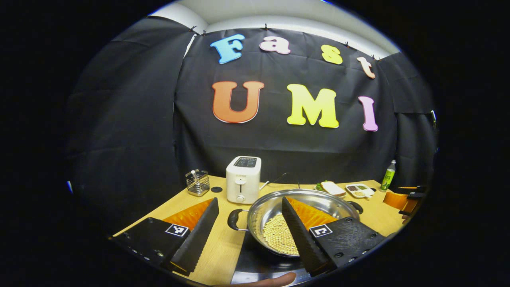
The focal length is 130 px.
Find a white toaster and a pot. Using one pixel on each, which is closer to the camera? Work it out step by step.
White toaster: pixel (243, 168), depth ≈ 43.7 cm
Pot: pixel (307, 196), depth ≈ 36.0 cm
Depths: 36.0 < 43.7
Answer: pot
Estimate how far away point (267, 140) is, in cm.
74.3
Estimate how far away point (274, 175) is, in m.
0.761
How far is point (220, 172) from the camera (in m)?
0.777
